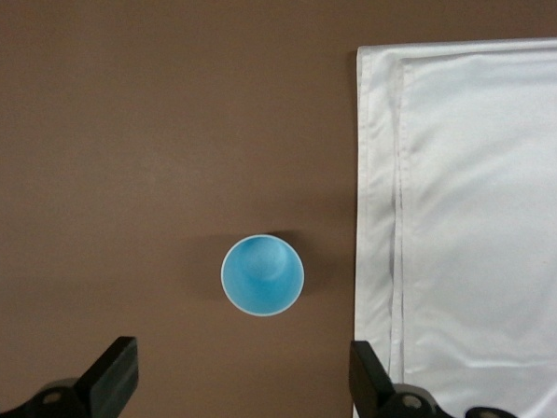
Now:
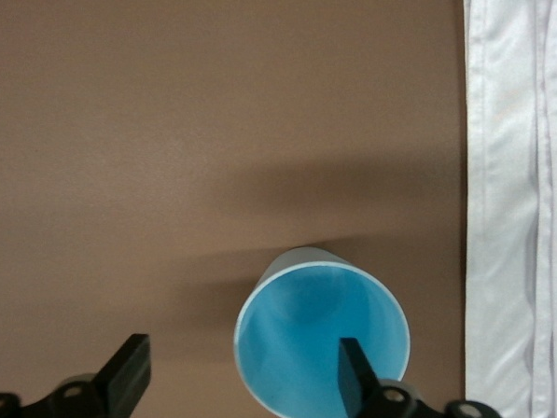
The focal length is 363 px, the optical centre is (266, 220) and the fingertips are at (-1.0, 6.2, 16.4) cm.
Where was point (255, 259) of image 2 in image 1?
[229, 238]
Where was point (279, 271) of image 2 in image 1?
[246, 238]
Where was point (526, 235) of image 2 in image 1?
[389, 235]
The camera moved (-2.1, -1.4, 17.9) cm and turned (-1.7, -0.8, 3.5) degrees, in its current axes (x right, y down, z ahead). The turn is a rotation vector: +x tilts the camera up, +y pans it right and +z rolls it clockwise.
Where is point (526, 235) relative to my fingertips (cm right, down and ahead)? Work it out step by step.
In image 1: (389, 235)
Lens distortion: small
Without the rotation = (389, 235) rotated by (1.7, 0.8, -3.5) degrees = (395, 217)
Disparity in x = 395 - 526 = -131 px
Pixels from centre = 395 - 266 = 129 px
Depth = (focal length · move right - pixels from centre · move ahead) / disparity = (363 · (-2.1) - 129 · 17.9) / (-131) = (-762.3 - 2309.1) / (-131) = -3071.4 / (-131) = 23.4 cm
Right of the camera ≈ 17.0 cm
Down from the camera ≈ 1.0 cm
From the fingertips = (right, down, depth) - fingertips = (17.0, 1.0, 23.4) - (-1.0, 6.2, 16.4) = (18.0, -5.2, 7.0) cm
Between the fingers? no
